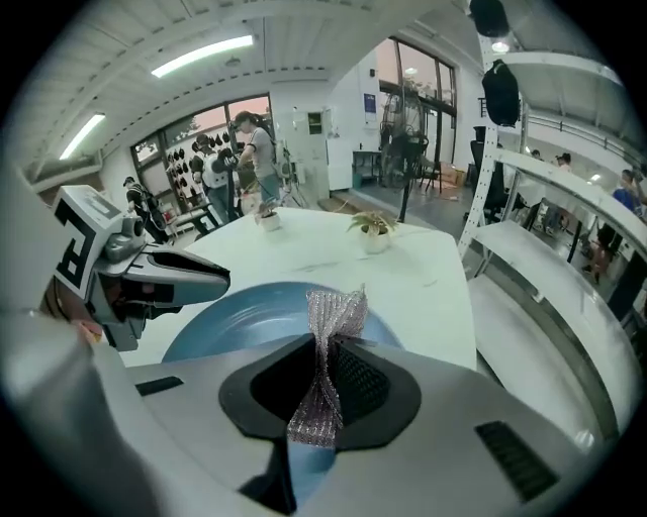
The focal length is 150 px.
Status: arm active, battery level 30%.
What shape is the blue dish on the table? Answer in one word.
Round

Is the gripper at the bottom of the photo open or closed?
The gripper is closed on a shiny piece of material.

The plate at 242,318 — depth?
180mm

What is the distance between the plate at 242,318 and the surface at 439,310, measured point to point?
266mm

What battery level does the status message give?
The battery level is 30%.

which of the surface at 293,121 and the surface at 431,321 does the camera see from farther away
The surface at 293,121

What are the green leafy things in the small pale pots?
Potted plants

